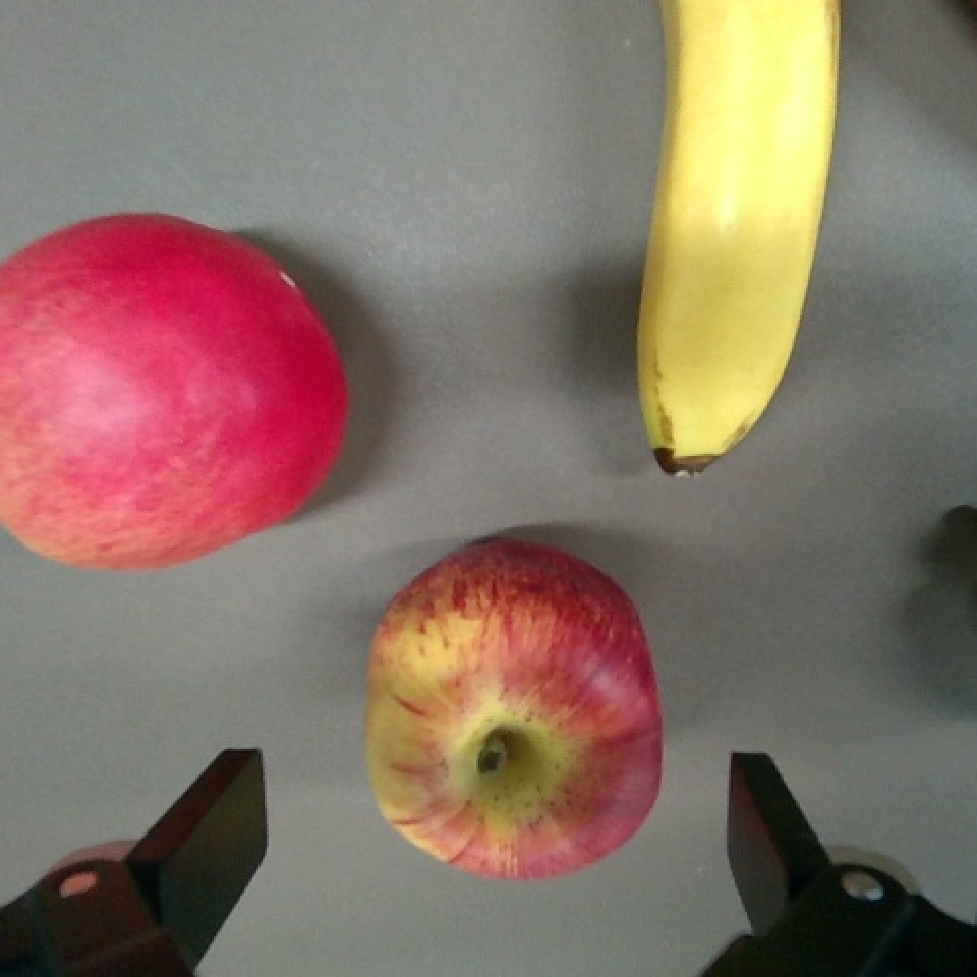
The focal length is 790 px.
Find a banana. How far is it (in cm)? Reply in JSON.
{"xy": [750, 62], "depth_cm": 15.4}
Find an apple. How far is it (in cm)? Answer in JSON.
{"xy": [513, 707], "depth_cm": 16.0}
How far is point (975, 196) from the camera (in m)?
0.193
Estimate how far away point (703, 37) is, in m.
0.156
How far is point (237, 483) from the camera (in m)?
0.154
